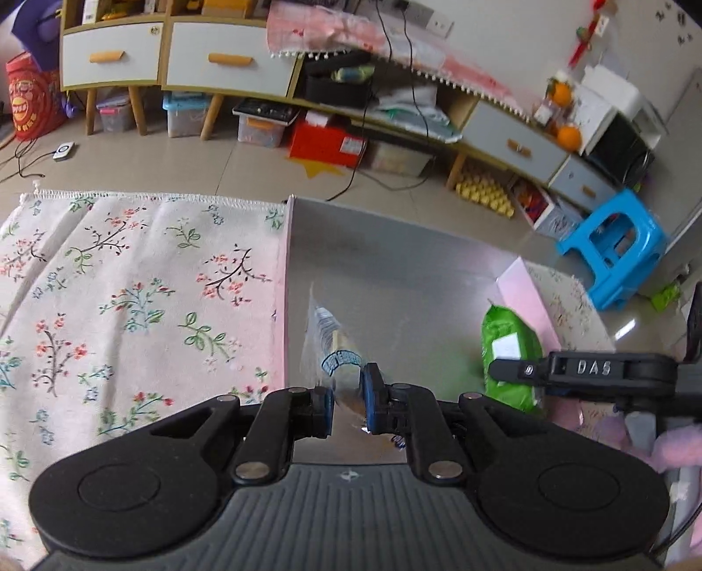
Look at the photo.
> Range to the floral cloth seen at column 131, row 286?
19.9 cm.
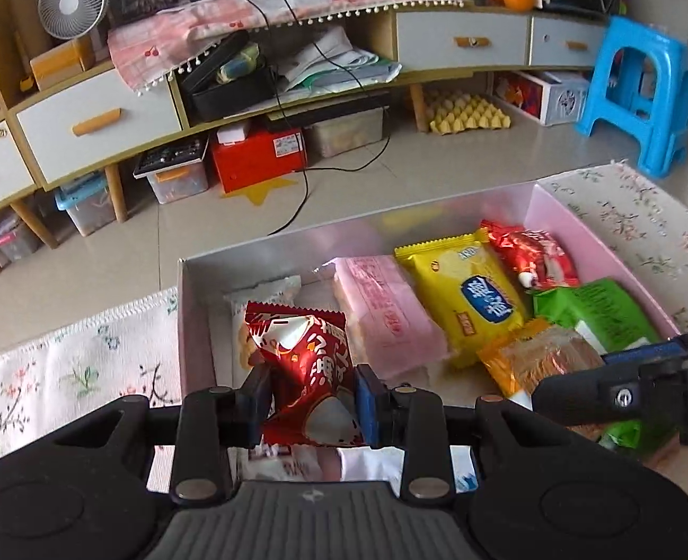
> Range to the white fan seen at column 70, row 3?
55.9 cm.
